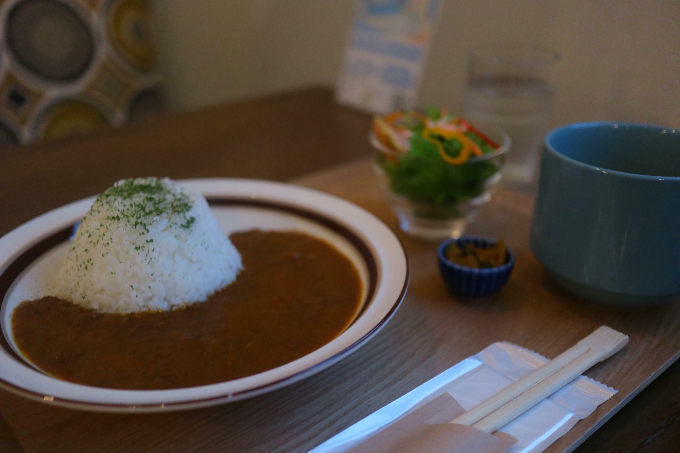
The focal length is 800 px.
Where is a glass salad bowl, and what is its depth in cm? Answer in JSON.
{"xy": [436, 170], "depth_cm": 51.0}
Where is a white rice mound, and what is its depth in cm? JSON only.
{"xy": [147, 251], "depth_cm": 44.5}
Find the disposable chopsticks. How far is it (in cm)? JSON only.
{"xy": [543, 380], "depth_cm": 39.3}
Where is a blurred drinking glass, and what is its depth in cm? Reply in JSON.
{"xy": [512, 100], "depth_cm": 60.8}
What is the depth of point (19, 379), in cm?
35.0
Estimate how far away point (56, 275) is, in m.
0.45
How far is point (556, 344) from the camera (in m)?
0.43
